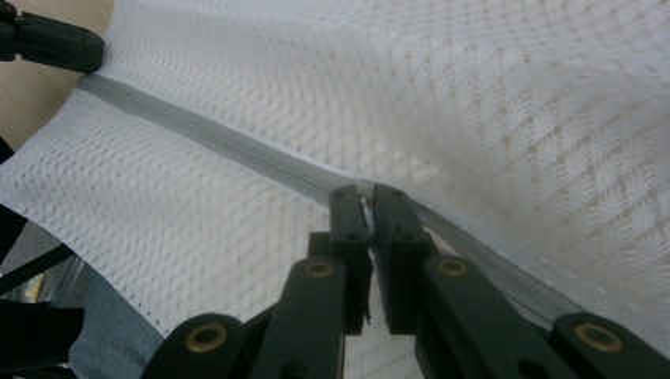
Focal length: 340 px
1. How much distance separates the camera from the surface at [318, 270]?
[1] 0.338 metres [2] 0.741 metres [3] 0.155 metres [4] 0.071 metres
[4]
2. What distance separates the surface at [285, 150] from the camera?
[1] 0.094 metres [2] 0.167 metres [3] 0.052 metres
[2]
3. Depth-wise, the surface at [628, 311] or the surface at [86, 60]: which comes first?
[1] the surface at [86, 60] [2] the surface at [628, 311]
[2]
